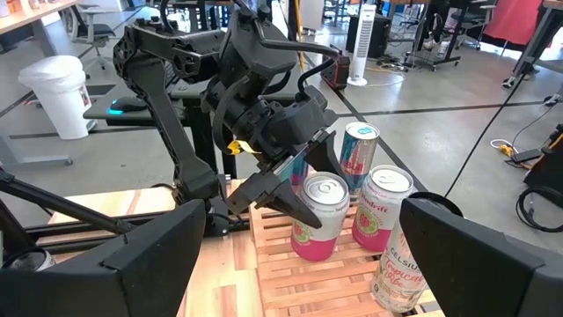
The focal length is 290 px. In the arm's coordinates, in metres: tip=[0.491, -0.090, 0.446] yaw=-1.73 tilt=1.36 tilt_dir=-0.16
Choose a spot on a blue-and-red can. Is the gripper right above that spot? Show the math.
Blue-and-red can: at (360, 151)
Spot straight below the gripper: below the picture
Error right in the picture ≈ 0.118 m
Error up in the picture ≈ 0.297 m
Picture right, in the arm's axes = (cos(yaw), sin(yaw)) = (cos(-1.73), sin(-1.73)) = (-0.159, -0.987)
Picture up, in the arm's axes = (-sin(yaw), cos(yaw)) = (0.987, -0.159)
Move = error right × picture right + error up × picture up = 0.118 × (-0.159, -0.987) + 0.297 × (0.987, -0.159) = (0.274, -0.164) m
Goal = tip + move = (0.491, -0.090) + (0.274, -0.164) = (0.765, -0.254) m
Distance to move = √(0.274² + (-0.164)²) = 0.319 m
Lined up (within 0.02 m)? 0.319 ≥ 0.02, so no
